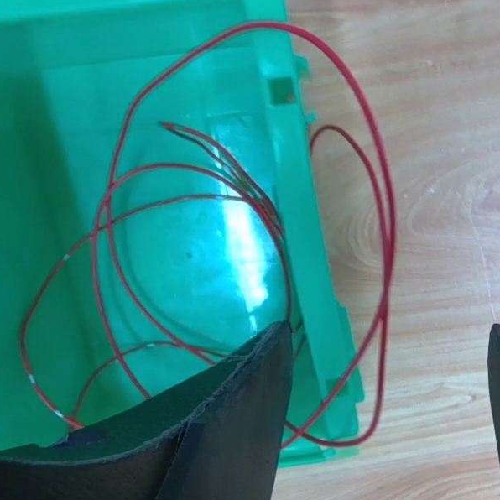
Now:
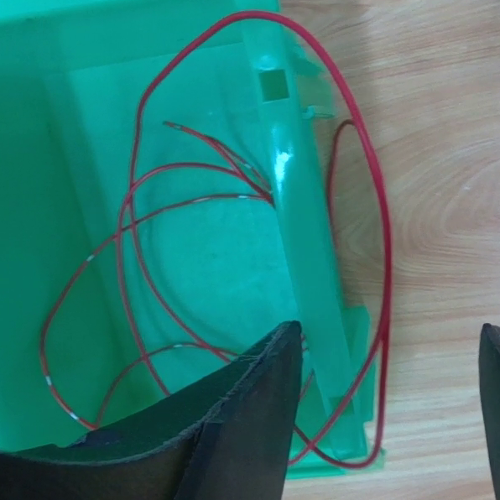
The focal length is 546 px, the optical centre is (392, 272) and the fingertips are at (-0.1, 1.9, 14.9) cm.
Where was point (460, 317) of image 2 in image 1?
[425, 310]
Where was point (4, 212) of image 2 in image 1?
out of view
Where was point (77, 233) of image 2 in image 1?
[49, 232]
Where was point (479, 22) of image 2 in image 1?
[443, 40]
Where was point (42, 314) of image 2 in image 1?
[19, 313]
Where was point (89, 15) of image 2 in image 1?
[99, 17]
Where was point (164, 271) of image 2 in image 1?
[137, 270]
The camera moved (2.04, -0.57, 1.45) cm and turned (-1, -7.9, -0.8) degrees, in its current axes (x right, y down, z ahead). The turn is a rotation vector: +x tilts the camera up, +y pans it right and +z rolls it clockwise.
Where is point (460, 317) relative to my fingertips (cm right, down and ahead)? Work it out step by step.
Match in image 1: (425, 310)
Lens distortion: small
Without the rotation = (425, 310) rotated by (1, 7.9, 0.8) degrees = (501, 302)
Parallax in x = 501 − 460 = 41 px
Pixels from centre = 501 − 392 = 109 px
Depth = (focal length × move right − pixels from centre × move ahead) / parallax = (546 × 2.04 − 109 × 1.45) / 41 = (1113.84 − 158.05) / 41 = 955.79 / 41 = 23.3 cm
Right of the camera = (x − centre x) × depth / focal length = (460 − 392) × 23.3 / 546 = 2.9 cm
Down from the camera = (y − centre y) × depth / focal length = (317 − 272) × 23.3 / 546 = 1.9 cm
Offset = (right, down, depth) − fingertips = (2.9, 1.9, 23.3) − (-0.1, 1.9, 14.9) = (3.0, 0.0, 8.4) cm
Between the fingers? no
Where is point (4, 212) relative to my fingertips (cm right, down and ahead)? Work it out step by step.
Match in image 1: out of view, so can't triangulate
Depth by eye ≈ 17.9 cm
Right of the camera ≈ -12.9 cm
Down from the camera ≈ -2.0 cm
Offset = (right, down, depth) − fingertips = (-12.9, -2.0, 17.9) − (-0.1, 1.9, 14.9) = (-12.8, -3.9, 3.0) cm
Between the fingers? no
